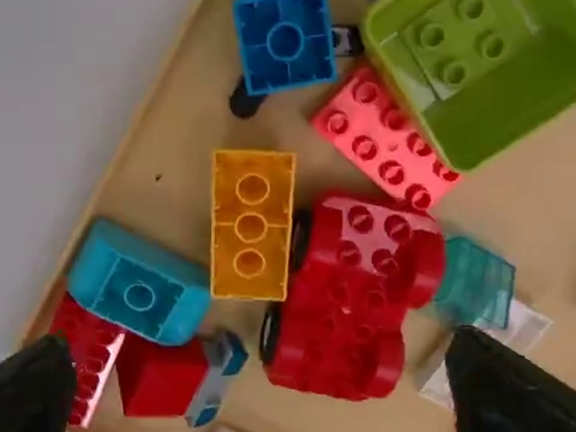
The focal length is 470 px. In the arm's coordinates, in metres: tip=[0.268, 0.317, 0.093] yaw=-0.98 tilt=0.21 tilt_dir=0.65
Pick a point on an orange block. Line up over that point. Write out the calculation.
Orange block: at (252, 225)
Going straight down, the gripper lands at: (264, 208)
Offset right in the image ≈ -0.005 m
Offset up in the image ≈ -0.007 m
Image right, in the arm's axes = (cos(yaw), sin(yaw)) = (cos(-0.98), sin(-0.98)) = (0.557, -0.830)
Image up, in the arm's axes = (-sin(yaw), cos(yaw)) = (0.830, 0.557)
Move = offset right × image right + offset up × image up = -0.005 × (0.557, -0.830) + (-0.007) × (0.830, 0.557) = (-0.009, 0.000) m
New position = tip + move = (0.268, 0.317) + (-0.009, 0.000) = (0.259, 0.317) m
Distance to move = √((-0.009)² + 0.000²) = 0.009 m
Lined up before the move (within 0.02 m)? 0.009 < 0.02, so yes
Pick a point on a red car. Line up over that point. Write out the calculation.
Red car: at (346, 301)
Going straight down, the gripper lands at: (264, 208)
Offset right in the image ≈ 0.035 m
Offset up in the image ≈ -0.043 m
Image right, in the arm's axes = (cos(yaw), sin(yaw)) = (cos(-0.98), sin(-0.98)) = (0.557, -0.830)
Image up, in the arm's axes = (-sin(yaw), cos(yaw)) = (0.830, 0.557)
Move = offset right × image right + offset up × image up = 0.035 × (0.557, -0.830) + (-0.043) × (0.830, 0.557) = (-0.016, -0.053) m
New position = tip + move = (0.268, 0.317) + (-0.016, -0.053) = (0.252, 0.264) m
Distance to move = √((-0.016)² + (-0.053)²) = 0.055 m
Lined up before the move (within 0.02 m)? 0.055 ≥ 0.02, so no
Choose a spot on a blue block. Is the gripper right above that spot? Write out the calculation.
Blue block: at (286, 41)
Going straight down, the gripper lands at: (264, 208)
Offset right in the image ≈ 0.007 m
Offset up in the image ≈ 0.065 m
Image right, in the arm's axes = (cos(yaw), sin(yaw)) = (cos(-0.98), sin(-0.98)) = (0.557, -0.830)
Image up, in the arm's axes = (-sin(yaw), cos(yaw)) = (0.830, 0.557)
Move = offset right × image right + offset up × image up = 0.007 × (0.557, -0.830) + 0.065 × (0.830, 0.557) = (0.058, 0.030) m
New position = tip + move = (0.268, 0.317) + (0.058, 0.030) = (0.326, 0.347) m
Distance to move = √(0.058² + 0.030²) = 0.065 m
Lined up (within 0.02 m)? 0.065 ≥ 0.02, so no
